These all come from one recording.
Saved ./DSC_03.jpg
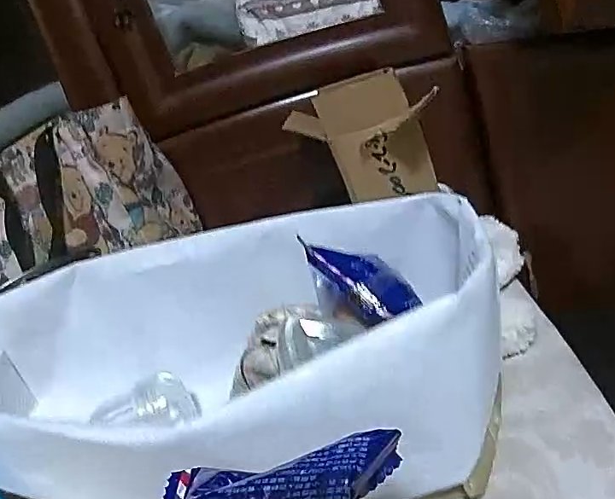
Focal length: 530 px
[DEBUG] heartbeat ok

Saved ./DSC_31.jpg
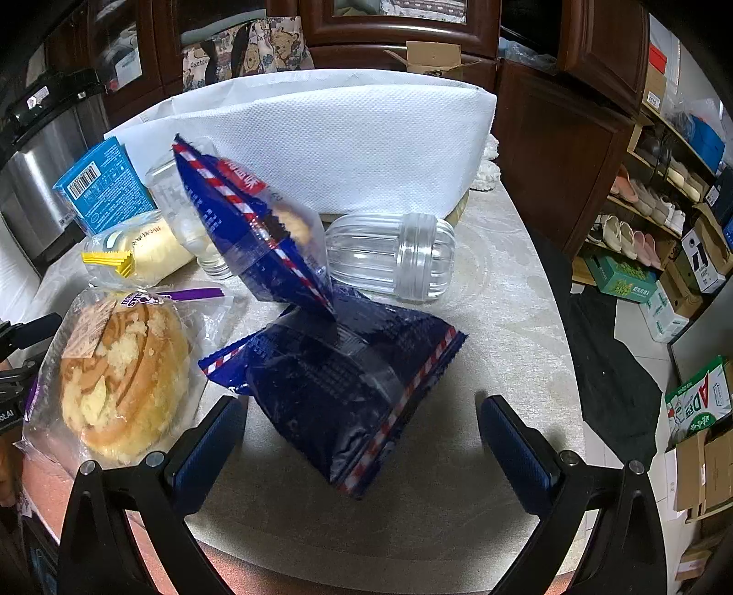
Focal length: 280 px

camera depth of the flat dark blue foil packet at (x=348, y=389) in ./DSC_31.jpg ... 3.3 inches
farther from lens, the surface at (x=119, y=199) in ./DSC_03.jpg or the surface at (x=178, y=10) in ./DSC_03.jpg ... The surface at (x=178, y=10) in ./DSC_03.jpg
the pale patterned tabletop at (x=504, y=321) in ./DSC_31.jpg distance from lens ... 5.5 inches
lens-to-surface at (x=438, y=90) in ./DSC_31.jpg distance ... 3.5 inches
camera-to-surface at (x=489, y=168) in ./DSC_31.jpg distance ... 8.2 inches
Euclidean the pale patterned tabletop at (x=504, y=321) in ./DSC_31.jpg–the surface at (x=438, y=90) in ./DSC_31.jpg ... 4.7 inches
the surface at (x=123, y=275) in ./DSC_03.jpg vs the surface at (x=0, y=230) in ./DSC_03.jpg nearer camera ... The surface at (x=123, y=275) in ./DSC_03.jpg
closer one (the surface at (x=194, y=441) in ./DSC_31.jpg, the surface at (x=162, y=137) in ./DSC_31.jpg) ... The surface at (x=194, y=441) in ./DSC_31.jpg
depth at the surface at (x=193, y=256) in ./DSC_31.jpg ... 6.2 inches
